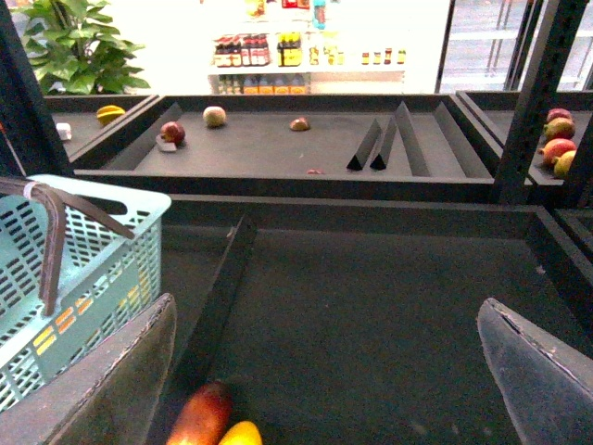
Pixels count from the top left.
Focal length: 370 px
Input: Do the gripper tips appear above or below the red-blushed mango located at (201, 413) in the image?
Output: Above.
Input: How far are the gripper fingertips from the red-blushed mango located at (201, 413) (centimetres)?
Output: Approximately 40.4 cm.
